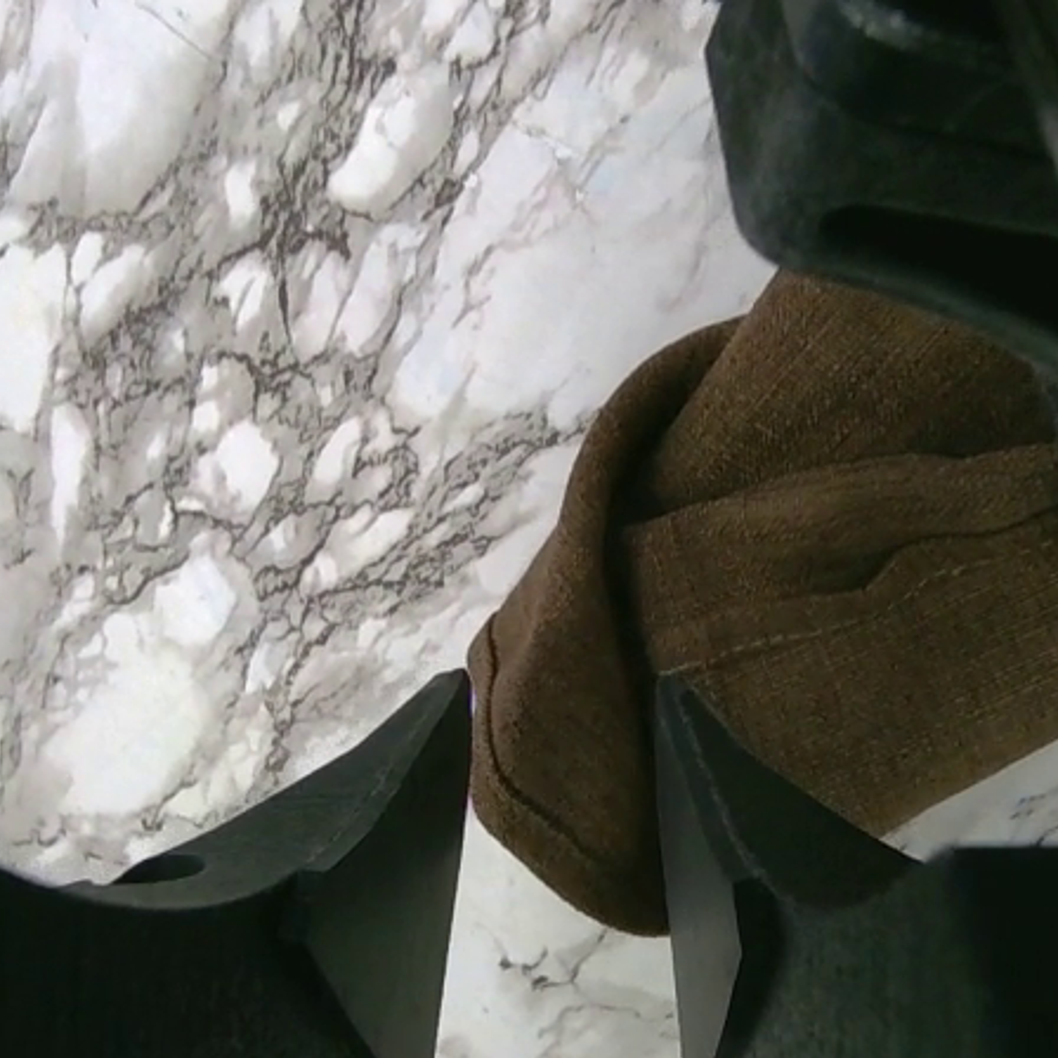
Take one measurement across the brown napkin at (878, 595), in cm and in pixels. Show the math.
True size ≈ 9.2 cm
Opposite edges: (730, 323), (978, 778)
Size in the image = √((978 - 730)² + (778 - 323)²) = 518 px
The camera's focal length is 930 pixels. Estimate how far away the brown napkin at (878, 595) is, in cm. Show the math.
Distance = focal length · true size / size in the image = 930 · 9.2 / 518 = 16.5 cm
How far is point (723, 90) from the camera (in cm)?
6.1
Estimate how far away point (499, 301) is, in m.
0.21
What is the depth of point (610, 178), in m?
0.19
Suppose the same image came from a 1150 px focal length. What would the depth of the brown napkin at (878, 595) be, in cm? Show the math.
Distance = focal length · true size / size in the image = 1150 · 9.2 / 518 = 20.4 cm
